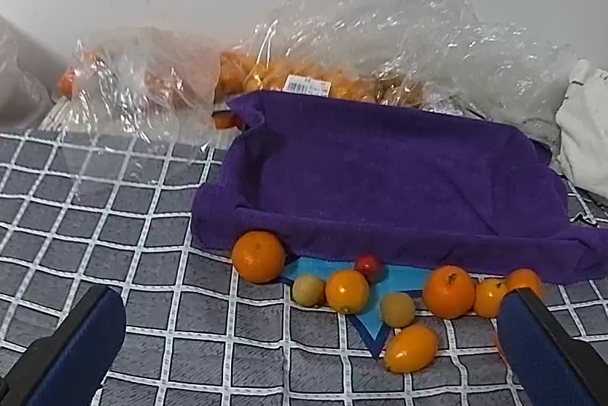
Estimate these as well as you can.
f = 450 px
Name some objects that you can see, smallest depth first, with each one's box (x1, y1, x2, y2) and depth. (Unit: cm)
1. orange fruit: [382, 323, 438, 373]; 28.5 cm
2. small brown round fruit: [379, 291, 416, 329]; 31.8 cm
3. orange fruit: [325, 269, 370, 315]; 32.0 cm
4. orange fruit: [422, 266, 475, 320]; 32.2 cm
5. small brown round fruit: [291, 274, 325, 307]; 32.6 cm
6. orange fruit: [473, 277, 511, 319]; 32.8 cm
7. orange fruit: [504, 268, 545, 298]; 33.4 cm
8. orange fruit: [232, 231, 286, 283]; 33.6 cm
9. small red fruit: [353, 254, 383, 283]; 34.8 cm
10. clear plastic bag: [61, 27, 220, 145]; 47.4 cm

